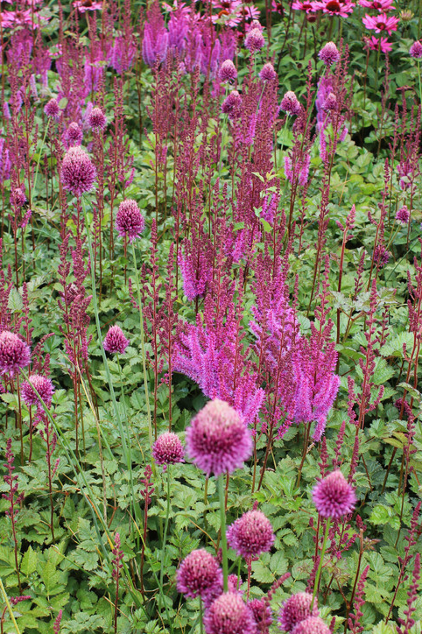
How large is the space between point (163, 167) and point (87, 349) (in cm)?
147

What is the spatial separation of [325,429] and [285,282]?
2.20 ft

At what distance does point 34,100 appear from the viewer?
5358 mm

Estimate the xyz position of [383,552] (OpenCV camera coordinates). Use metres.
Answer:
(0.60, 0.82, 2.41)

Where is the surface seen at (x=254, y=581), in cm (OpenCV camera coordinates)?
(15, 91, 237)

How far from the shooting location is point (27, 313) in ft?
8.72

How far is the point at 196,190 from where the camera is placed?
4122 millimetres

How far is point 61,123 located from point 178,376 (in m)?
2.08

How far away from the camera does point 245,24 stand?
19.0 ft

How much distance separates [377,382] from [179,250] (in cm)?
144

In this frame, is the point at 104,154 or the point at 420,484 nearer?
the point at 420,484

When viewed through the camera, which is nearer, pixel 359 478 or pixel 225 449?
pixel 225 449

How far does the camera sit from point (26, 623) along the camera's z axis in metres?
2.12

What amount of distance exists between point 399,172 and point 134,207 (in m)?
2.30

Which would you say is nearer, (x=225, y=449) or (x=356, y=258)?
(x=225, y=449)

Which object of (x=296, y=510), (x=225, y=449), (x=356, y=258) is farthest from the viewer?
(x=356, y=258)

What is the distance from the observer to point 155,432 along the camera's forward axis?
2.65 m

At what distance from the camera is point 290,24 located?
21.6 ft

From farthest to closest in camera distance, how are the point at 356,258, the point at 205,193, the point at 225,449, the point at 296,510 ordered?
the point at 205,193 > the point at 356,258 > the point at 296,510 > the point at 225,449

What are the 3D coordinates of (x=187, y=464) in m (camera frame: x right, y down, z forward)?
(-0.09, 0.58, 2.71)

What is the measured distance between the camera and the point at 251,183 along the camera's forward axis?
11.5 ft

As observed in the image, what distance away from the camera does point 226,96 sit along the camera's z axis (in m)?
4.89

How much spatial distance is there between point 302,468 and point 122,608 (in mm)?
796
